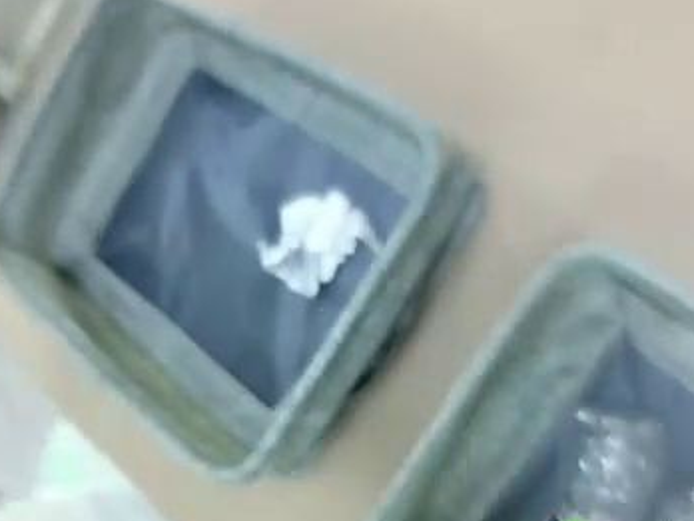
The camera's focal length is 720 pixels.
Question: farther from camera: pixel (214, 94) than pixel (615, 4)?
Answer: yes

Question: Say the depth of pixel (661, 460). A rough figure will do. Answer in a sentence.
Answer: It's about 34 cm away.

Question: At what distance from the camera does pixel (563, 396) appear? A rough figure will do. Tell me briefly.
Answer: Estimated at 38 cm.

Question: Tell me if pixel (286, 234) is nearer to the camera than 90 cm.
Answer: yes

